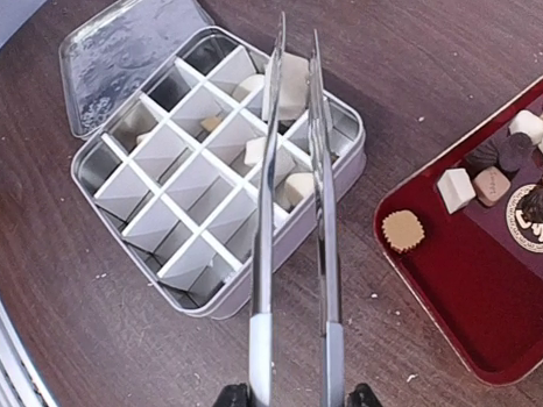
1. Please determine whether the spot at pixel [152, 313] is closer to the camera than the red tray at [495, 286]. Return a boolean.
false
